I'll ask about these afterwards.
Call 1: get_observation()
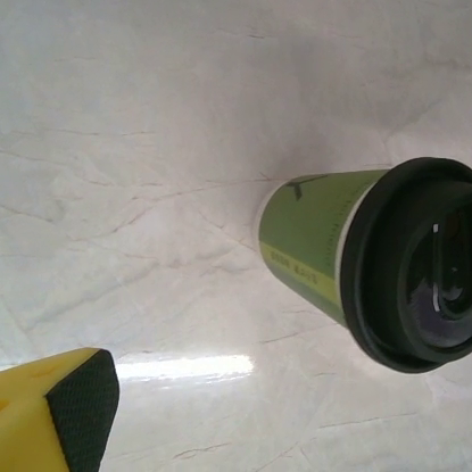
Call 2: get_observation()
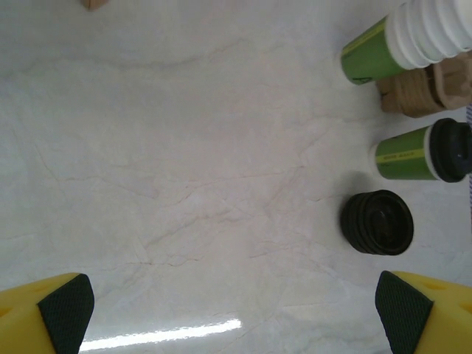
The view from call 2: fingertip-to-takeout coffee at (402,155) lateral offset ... Right 9.7 in
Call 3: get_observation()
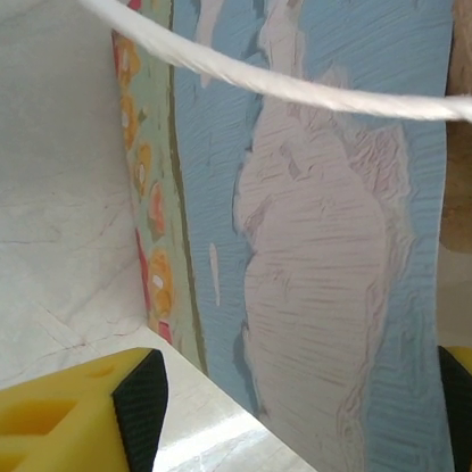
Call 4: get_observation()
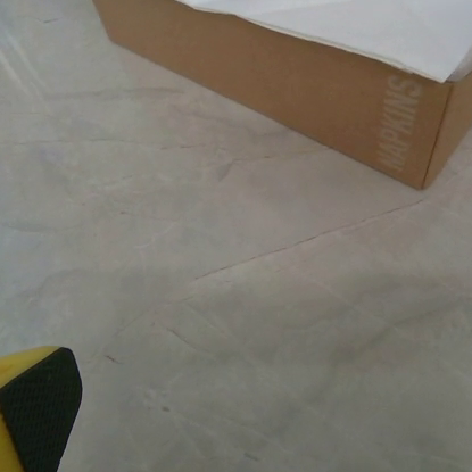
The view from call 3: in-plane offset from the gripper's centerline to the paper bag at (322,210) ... Right 0.2 in and up 1.1 in
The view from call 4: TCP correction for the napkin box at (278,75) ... Left 0.3 in and up 1.5 in
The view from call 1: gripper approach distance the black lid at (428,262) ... 2.5 in
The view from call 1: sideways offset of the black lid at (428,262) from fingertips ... Right 1.8 in
